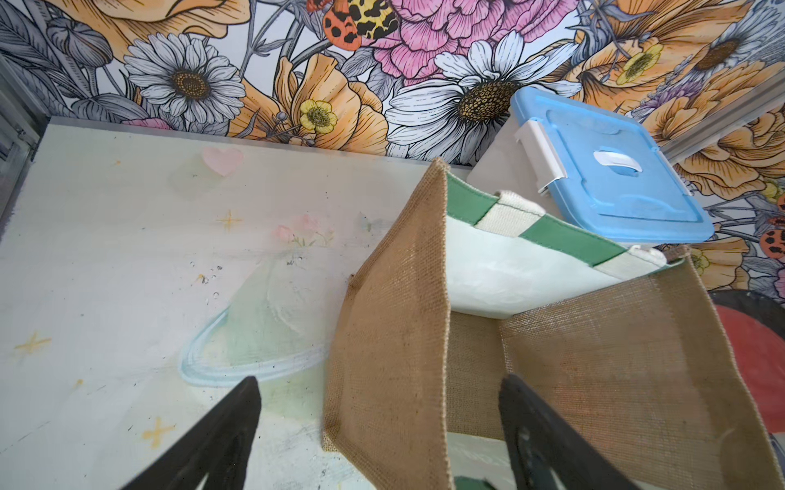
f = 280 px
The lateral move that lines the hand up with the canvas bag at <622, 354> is nine inches to the right.
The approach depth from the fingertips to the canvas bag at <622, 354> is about five inches.
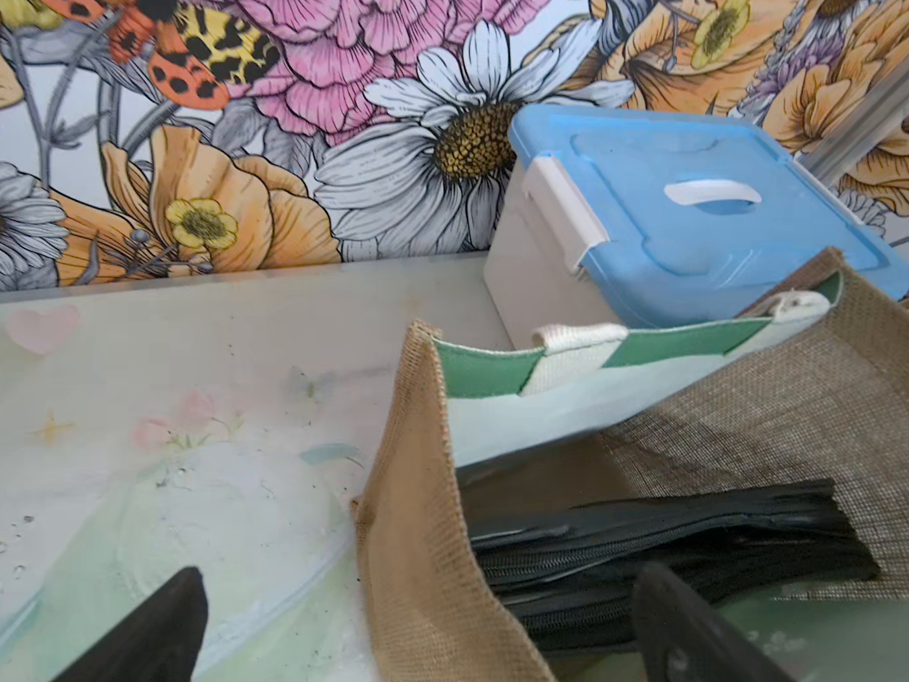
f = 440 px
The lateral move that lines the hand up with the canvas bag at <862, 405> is ten inches to the right.
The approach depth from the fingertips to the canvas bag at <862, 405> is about six inches.
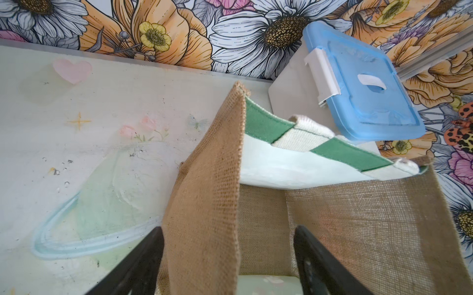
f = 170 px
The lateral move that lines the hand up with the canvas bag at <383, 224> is eight inches to the right.
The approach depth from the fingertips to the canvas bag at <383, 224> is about three inches.
